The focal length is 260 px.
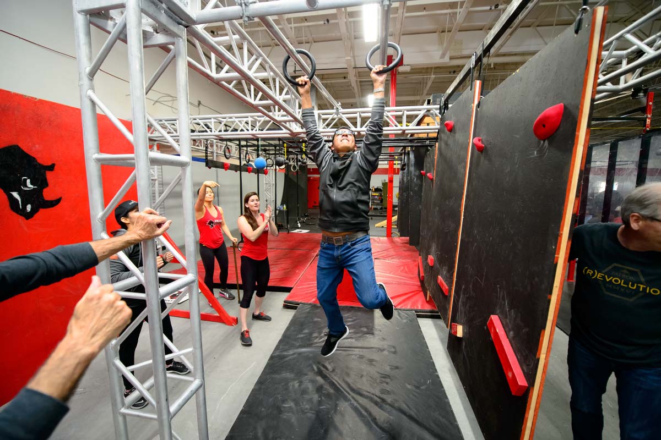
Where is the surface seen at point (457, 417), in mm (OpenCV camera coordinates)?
(997, 1551, 2074)

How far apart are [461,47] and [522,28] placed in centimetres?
152

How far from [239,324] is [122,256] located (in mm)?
2231

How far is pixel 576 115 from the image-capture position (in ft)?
3.73

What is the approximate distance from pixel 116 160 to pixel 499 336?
237 cm

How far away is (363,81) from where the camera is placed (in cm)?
1022

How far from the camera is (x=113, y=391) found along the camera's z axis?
1.56m

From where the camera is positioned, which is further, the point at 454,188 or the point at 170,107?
the point at 170,107

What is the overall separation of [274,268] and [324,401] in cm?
344

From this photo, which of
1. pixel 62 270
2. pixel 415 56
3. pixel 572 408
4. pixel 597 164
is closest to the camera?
pixel 62 270

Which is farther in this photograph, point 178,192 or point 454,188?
point 178,192

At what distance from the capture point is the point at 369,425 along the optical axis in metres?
1.87

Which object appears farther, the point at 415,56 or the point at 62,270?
the point at 415,56

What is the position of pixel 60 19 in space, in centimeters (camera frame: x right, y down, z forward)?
(-450, -335, 441)

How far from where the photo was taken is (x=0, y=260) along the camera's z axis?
2.22 metres

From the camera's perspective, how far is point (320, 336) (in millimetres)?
2916

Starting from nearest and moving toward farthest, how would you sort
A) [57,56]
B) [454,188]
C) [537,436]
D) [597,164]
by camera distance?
[537,436], [454,188], [57,56], [597,164]

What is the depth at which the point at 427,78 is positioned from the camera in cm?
973

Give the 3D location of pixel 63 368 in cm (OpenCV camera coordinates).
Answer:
(-71, 40, 70)

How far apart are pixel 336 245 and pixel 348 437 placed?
1.32m

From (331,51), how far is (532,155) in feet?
23.9

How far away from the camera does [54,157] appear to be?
8.50 ft

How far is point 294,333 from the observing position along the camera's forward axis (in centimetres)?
299
